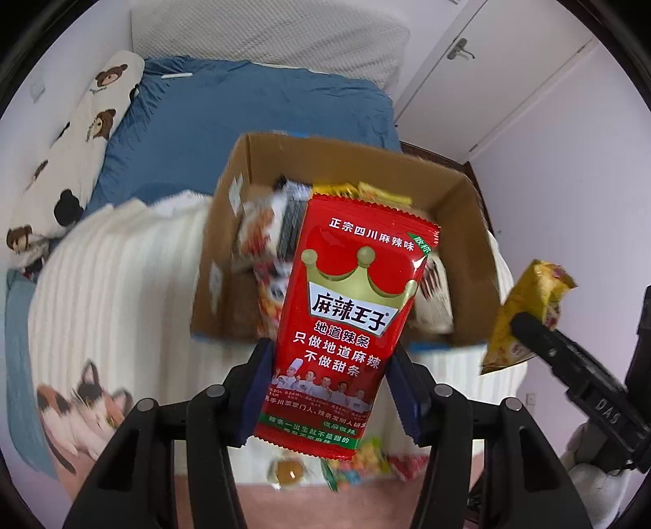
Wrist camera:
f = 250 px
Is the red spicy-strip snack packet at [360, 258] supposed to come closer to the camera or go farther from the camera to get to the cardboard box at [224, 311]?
Farther.
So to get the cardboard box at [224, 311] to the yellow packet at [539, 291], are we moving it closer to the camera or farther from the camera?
Closer.
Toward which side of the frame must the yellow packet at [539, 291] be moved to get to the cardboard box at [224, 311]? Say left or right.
Left.
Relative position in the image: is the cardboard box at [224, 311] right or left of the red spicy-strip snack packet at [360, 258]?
Left.
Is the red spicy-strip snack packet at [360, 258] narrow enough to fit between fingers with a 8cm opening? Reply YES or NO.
YES.
